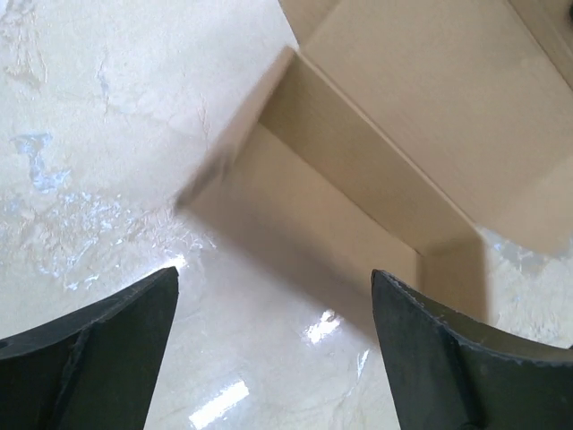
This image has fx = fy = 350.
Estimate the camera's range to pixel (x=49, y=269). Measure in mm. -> 300
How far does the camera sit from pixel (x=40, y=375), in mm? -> 66
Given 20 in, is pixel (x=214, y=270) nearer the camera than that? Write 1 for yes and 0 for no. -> 1
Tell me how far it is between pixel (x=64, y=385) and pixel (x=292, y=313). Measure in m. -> 0.26
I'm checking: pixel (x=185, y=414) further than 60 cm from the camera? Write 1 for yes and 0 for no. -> 0
